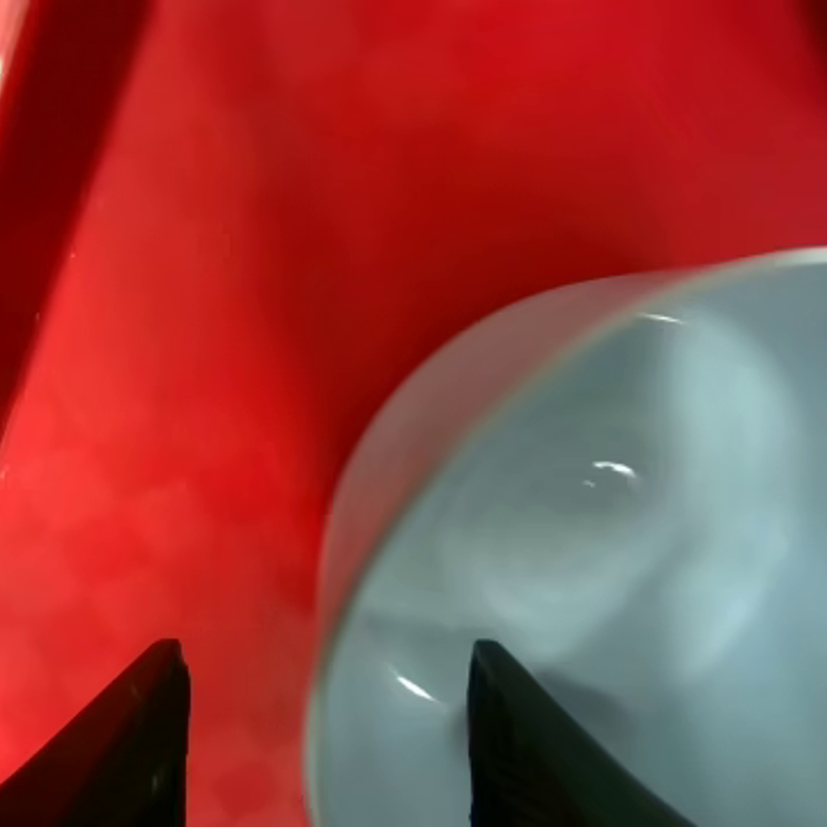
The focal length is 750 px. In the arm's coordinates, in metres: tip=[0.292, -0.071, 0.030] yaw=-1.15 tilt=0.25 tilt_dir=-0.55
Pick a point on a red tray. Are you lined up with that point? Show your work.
Red tray: at (371, 164)
Where the gripper would land: (283, 536)
Offset right in the picture ≈ 0.014 m
Offset up in the picture ≈ 0.063 m
Picture right, in the arm's axes = (cos(yaw), sin(yaw)) = (cos(-1.15), sin(-1.15)) = (0.408, -0.913)
Picture up, in the arm's axes = (-sin(yaw), cos(yaw)) = (0.913, 0.408)
Move = offset right × picture right + offset up × picture up = 0.014 × (0.408, -0.913) + 0.063 × (0.913, 0.408) = (0.063, 0.013) m
New position = tip + move = (0.292, -0.071) + (0.063, 0.013) = (0.355, -0.058) m
Distance to move = √(0.063² + 0.013²) = 0.064 m
Lined up (within 0.02 m)? 0.064 ≥ 0.02, so no
